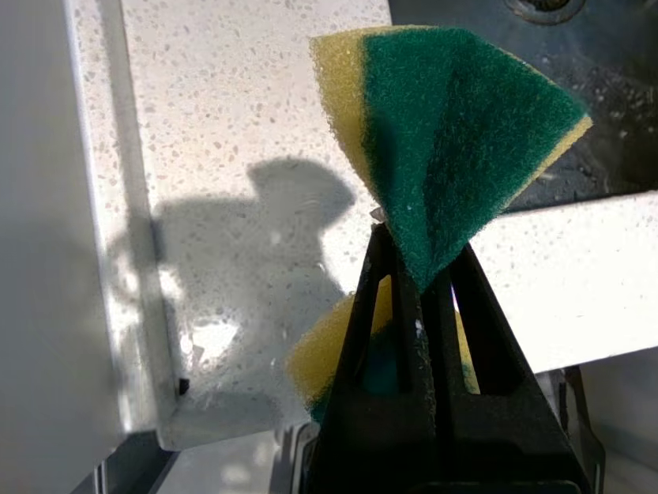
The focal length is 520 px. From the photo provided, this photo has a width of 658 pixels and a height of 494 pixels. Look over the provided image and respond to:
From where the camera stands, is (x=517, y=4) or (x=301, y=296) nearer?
(x=301, y=296)

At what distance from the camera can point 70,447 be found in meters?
0.185

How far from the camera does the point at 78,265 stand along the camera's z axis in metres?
0.218

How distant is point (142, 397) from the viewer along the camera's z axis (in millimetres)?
240

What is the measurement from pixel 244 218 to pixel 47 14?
0.127 metres

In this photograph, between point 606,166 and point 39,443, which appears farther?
point 606,166

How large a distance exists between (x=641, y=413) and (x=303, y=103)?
2.798 feet

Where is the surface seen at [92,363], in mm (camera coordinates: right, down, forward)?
(-96, 47, 214)

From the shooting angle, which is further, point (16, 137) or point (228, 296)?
point (228, 296)

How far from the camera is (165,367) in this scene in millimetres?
270

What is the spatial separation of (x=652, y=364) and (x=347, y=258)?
752 millimetres

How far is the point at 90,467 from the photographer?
19.7cm

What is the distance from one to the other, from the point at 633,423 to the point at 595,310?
2.351 feet

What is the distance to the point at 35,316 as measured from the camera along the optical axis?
0.178 metres

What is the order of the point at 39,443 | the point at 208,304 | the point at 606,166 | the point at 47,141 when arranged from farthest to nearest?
1. the point at 606,166
2. the point at 208,304
3. the point at 47,141
4. the point at 39,443

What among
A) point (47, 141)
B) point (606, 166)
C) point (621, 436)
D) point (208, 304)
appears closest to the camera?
point (47, 141)

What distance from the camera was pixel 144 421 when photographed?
0.239 metres

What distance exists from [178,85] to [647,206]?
0.967 feet

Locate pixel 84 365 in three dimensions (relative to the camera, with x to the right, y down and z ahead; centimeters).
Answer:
(-9.6, 4.6, 20.8)

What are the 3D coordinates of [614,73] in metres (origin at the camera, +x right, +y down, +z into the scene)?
(0.326, -0.199, 0.562)

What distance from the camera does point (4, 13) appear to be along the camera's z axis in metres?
0.192

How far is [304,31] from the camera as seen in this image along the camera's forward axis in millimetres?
304

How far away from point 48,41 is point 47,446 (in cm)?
16.3
